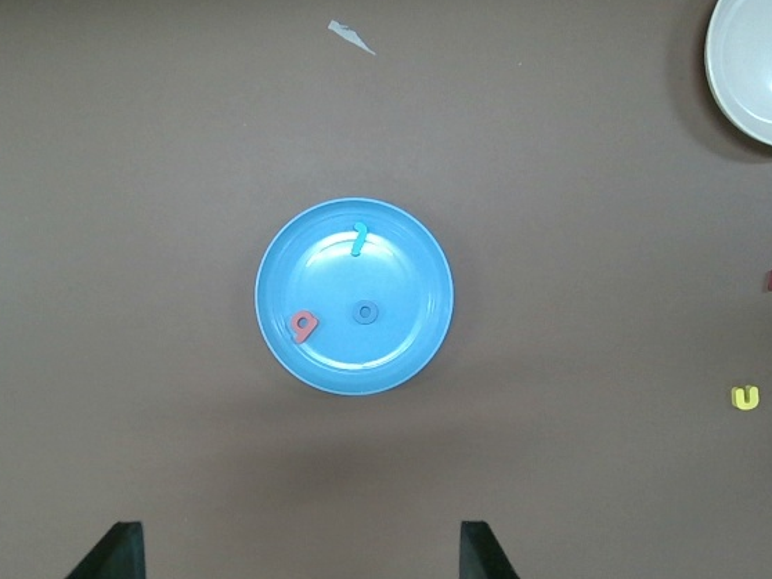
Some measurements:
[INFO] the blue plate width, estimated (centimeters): 19.7
